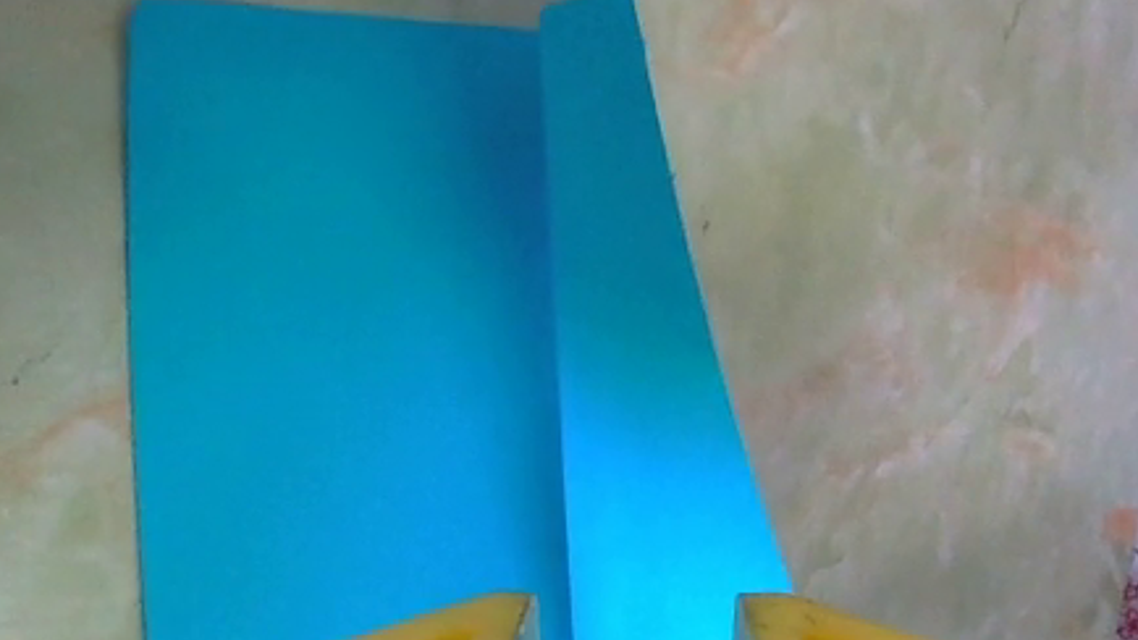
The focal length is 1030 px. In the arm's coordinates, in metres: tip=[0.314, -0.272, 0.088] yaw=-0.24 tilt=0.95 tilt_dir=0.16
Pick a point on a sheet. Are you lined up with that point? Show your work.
Sheet: pixel (336, 363)
Spot straight below the gripper: (210, 408)
Offset right in the image ~ 0.021 m
Offset up in the image ~ 0.002 m
Image right, in the arm's axes = (cos(yaw), sin(yaw)) = (cos(-0.24), sin(-0.24)) = (0.971, -0.238)
Image up, in the arm's axes = (-sin(yaw), cos(yaw)) = (0.238, 0.971)
Move = offset right * image right + offset up * image up = 0.021 * (0.971, -0.238) + 0.002 * (0.238, 0.971) = (0.021, -0.003) m
New position = tip + move = (0.314, -0.272) + (0.021, -0.003) = (0.335, -0.275) m
Length of the move = sqrt(0.021**2 + (-0.003)**2) = 0.021 m
Lined up (within 0.02 m)? 0.021 >= 0.02, so no
